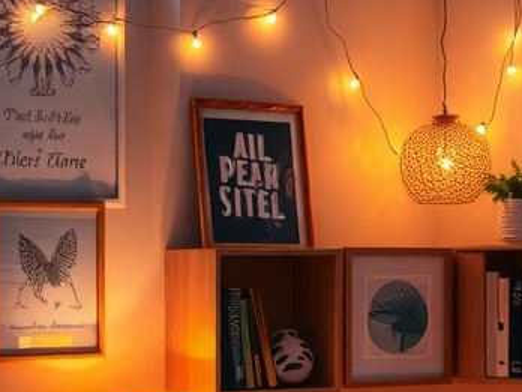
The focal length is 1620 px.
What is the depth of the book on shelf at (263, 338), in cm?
384.8
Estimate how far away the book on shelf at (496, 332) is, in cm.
408.2
